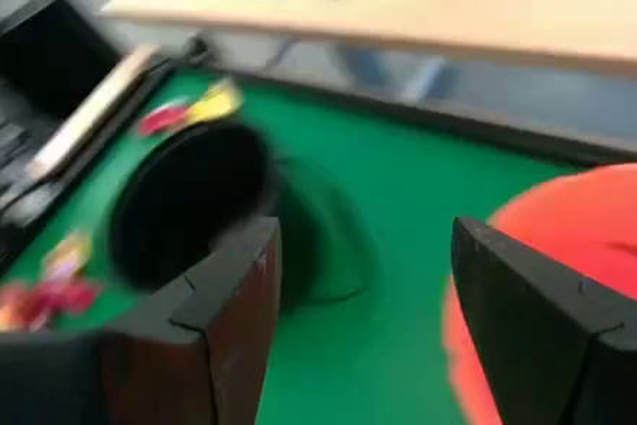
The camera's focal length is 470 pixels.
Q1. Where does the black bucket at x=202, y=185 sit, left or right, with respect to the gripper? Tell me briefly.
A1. Left for the black bucket.

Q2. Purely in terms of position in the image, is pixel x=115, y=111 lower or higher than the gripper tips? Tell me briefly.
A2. In the image, pixel x=115, y=111 appears higher than the gripper tips.

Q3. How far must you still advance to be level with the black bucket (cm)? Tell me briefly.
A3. The black bucket: 34.7 centimeters.

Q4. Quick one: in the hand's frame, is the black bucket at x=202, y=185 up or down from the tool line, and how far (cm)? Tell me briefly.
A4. Move the gripper 13.7 centimeters down.

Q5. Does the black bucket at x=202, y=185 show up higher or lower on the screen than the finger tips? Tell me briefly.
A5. In the picture, the black bucket at x=202, y=185 appears higher than the finger tips.

